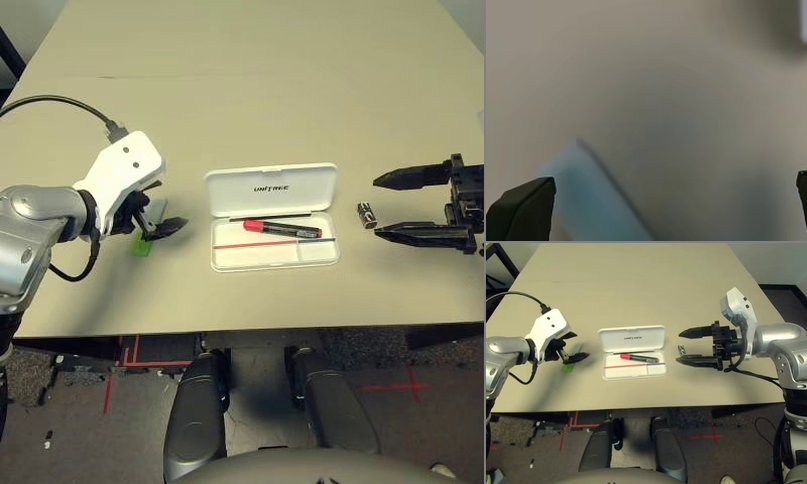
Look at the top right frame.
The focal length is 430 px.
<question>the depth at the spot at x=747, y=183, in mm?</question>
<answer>About 164 mm.</answer>
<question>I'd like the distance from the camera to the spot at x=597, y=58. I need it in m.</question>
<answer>Its depth is about 0.184 m.</answer>
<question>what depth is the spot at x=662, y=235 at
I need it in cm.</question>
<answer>The camera is 16.2 cm from the spot at x=662, y=235.</answer>
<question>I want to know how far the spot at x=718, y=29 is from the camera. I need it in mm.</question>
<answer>About 181 mm from the camera.</answer>
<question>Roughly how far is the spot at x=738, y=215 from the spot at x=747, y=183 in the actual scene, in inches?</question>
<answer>Best guess: 0.5 in.</answer>
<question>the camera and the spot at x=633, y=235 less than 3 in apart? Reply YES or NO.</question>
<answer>NO</answer>
